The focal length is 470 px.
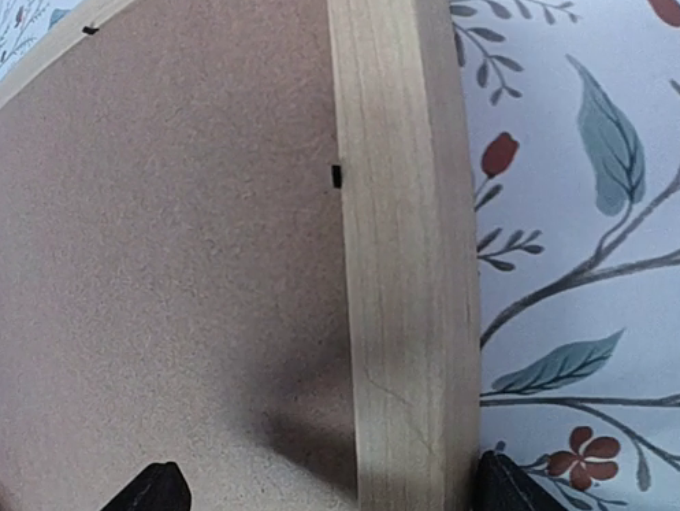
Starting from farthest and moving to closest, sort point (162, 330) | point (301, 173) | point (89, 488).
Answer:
point (89, 488), point (162, 330), point (301, 173)

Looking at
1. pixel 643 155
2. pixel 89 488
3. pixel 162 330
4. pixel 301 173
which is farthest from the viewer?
pixel 89 488

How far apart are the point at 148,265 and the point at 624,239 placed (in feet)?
0.42

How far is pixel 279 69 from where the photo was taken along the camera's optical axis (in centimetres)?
10.6

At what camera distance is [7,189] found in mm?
206

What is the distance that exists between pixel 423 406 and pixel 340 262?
0.114 feet

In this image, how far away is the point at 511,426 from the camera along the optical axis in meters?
0.09

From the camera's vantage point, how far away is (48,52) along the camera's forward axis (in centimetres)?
17.6

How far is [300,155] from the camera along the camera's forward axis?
104mm

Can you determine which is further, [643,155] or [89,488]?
[89,488]

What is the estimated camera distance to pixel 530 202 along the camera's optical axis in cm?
9.0

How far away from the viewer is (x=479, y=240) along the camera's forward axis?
9.6cm

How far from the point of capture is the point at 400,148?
0.09 m

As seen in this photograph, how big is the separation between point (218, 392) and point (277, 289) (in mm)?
38

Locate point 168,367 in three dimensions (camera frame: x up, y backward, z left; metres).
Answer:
(-0.035, -0.134, 0.052)

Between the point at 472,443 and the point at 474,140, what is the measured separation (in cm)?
6.6

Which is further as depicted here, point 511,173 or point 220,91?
point 220,91

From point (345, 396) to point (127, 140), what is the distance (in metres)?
0.11

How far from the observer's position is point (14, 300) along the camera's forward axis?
20.5cm

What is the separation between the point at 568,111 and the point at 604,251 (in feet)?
0.10

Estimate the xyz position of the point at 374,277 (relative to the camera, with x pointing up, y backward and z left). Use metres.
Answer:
(-0.004, -0.091, -0.007)

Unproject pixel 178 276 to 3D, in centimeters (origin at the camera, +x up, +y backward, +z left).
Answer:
(-0.6, -12.9, 4.6)

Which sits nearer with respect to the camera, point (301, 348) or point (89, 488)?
point (301, 348)
